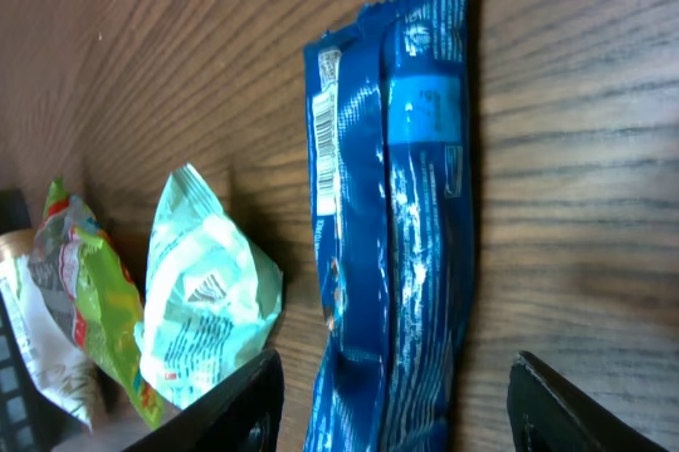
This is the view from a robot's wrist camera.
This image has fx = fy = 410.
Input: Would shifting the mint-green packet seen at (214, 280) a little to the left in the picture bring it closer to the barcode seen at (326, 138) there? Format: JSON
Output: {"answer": "no"}
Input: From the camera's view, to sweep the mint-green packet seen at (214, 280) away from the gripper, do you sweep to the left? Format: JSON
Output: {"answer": "yes"}
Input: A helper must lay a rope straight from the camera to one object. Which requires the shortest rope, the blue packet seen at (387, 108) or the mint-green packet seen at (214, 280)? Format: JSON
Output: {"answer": "the blue packet"}
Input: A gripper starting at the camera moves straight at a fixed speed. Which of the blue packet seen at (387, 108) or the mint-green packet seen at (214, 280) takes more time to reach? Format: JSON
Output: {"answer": "the mint-green packet"}
